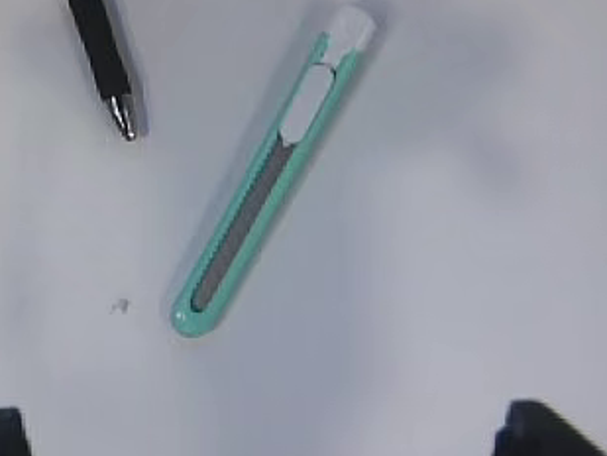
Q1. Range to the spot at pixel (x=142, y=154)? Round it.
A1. ~35 cm

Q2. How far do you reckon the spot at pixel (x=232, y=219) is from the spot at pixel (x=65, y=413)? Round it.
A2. ~10 cm

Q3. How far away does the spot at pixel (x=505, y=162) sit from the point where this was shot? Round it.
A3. ~33 cm

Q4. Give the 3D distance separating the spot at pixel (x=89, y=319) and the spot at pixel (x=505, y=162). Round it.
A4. ~16 cm

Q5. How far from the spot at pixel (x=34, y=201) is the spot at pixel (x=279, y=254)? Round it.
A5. ~9 cm

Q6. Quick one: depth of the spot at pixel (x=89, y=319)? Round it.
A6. ~35 cm

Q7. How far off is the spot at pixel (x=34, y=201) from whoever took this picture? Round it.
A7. ~35 cm

